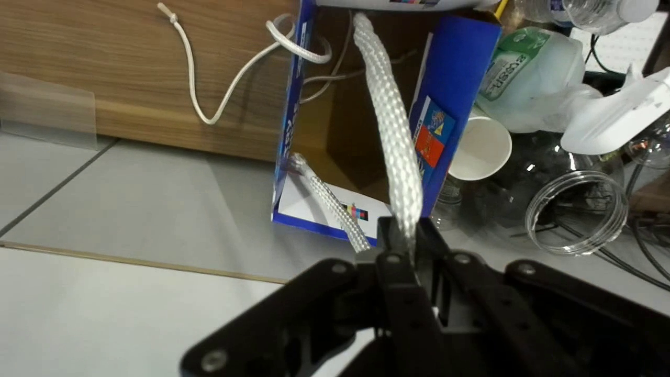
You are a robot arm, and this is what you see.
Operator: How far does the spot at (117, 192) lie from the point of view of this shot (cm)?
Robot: About 50.5cm.
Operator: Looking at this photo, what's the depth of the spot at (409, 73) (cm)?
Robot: About 54.6cm.
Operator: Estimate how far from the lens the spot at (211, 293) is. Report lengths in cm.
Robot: About 39.5cm.
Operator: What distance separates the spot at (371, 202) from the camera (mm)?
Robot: About 453mm.
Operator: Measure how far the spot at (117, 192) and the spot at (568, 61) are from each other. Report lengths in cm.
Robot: About 56.8cm.
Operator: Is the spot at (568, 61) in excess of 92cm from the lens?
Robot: No.
